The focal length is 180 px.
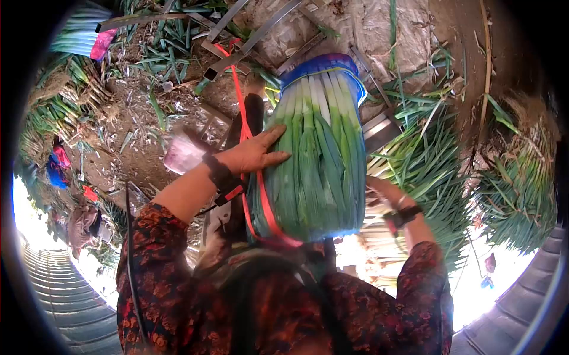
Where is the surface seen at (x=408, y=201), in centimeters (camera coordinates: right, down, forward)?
(28.4, 4.7, 37.7)

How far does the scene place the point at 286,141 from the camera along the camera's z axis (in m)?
0.386

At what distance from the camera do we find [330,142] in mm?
367

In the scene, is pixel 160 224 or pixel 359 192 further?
pixel 359 192

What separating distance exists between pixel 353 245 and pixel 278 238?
4.012ft

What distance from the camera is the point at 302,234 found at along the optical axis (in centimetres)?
31.8

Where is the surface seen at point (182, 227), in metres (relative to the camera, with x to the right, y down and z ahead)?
(-0.175, 0.073, 0.249)

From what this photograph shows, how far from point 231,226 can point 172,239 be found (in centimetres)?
20.0

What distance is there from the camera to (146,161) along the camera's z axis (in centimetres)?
96.8

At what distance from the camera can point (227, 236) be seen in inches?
16.04

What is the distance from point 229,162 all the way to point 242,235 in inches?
7.62

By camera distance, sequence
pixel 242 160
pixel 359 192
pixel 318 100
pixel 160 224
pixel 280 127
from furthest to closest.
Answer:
pixel 318 100 > pixel 280 127 > pixel 359 192 > pixel 242 160 > pixel 160 224

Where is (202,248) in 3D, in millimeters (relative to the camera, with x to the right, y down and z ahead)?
(-223, 166, 398)

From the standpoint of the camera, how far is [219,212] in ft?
1.372

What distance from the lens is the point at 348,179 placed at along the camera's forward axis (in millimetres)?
342

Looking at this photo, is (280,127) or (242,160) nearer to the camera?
(242,160)

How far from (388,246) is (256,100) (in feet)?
4.272

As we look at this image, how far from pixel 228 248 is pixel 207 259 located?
0.058 meters

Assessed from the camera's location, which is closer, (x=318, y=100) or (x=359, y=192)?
(x=359, y=192)

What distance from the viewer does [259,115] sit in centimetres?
69.3

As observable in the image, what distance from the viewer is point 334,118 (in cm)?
40.5

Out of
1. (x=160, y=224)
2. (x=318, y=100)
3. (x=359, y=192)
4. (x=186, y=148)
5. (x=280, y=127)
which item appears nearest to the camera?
(x=160, y=224)

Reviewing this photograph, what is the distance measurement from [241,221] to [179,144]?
449 mm
